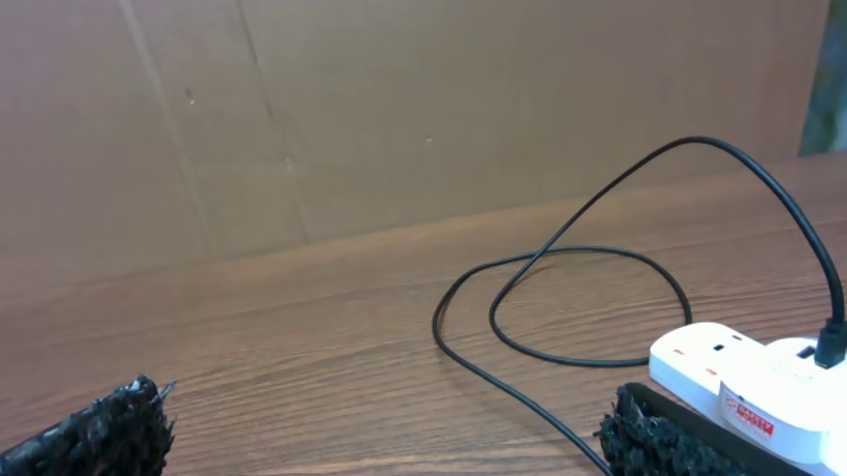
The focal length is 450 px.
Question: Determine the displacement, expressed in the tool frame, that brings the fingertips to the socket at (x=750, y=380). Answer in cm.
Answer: Right 18.9 centimeters / down 9.8 centimeters / forward 11.7 centimeters

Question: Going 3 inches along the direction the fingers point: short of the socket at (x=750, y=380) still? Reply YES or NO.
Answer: YES

